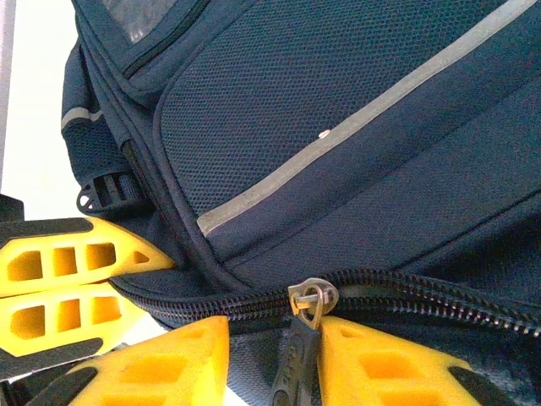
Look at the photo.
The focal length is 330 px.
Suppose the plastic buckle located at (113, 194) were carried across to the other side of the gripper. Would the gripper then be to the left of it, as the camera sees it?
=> Yes
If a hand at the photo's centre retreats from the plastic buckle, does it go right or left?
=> Right
